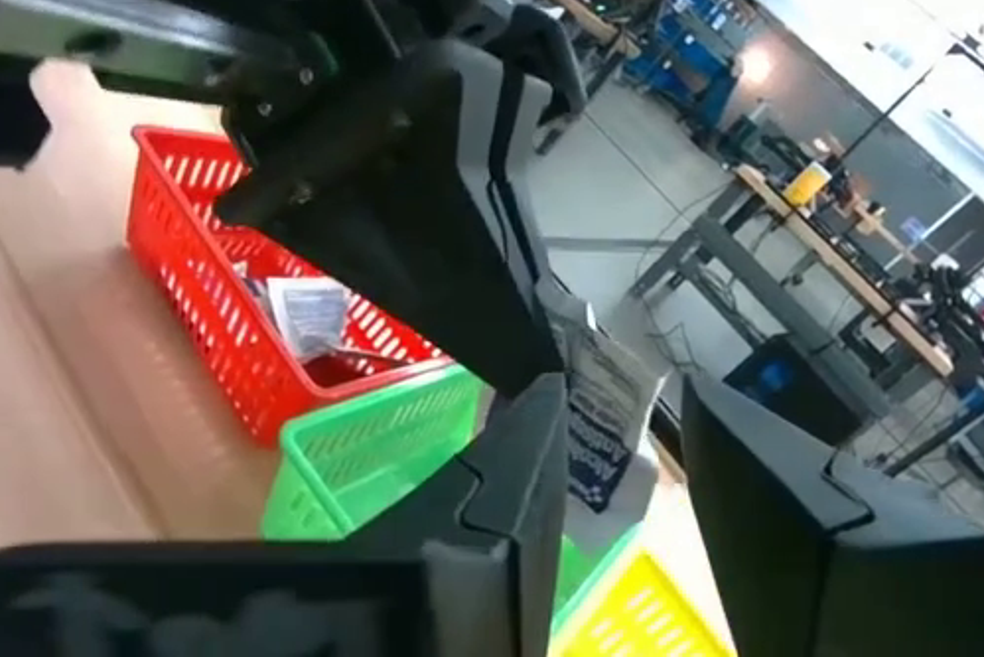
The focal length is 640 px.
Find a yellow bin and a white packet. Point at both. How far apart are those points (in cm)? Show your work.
Yellow bin: pixel (643, 624), depth ≈ 29.7 cm
White packet: pixel (310, 300), depth ≈ 33.1 cm
Gap across the image ≈ 22.6 cm
Depth gap = 33.1 - 29.7 = 3.4 cm
Straight-line distance = √(gap across the image² + depth gap²) = √(22.6² + 3.4²) = 22.9 cm
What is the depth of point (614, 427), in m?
0.147
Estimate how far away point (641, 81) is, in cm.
482.0
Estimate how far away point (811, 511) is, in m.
0.063
